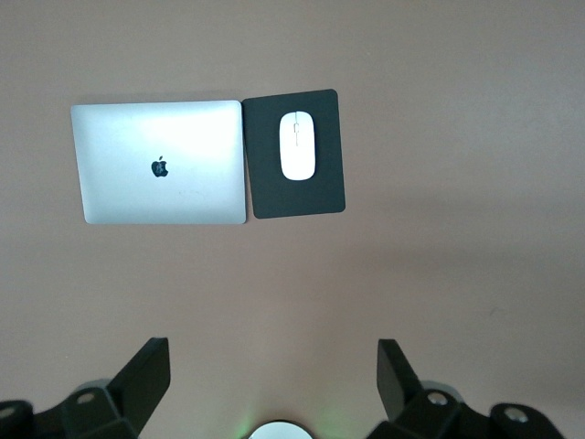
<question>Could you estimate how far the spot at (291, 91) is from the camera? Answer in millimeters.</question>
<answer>around 594 mm</answer>
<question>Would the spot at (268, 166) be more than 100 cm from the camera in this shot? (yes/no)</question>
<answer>no</answer>
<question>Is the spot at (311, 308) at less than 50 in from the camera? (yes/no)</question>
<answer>yes</answer>
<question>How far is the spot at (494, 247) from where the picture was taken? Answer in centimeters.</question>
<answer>around 62.3 cm</answer>
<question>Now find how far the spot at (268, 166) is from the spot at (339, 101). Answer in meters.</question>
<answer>around 0.163 m</answer>
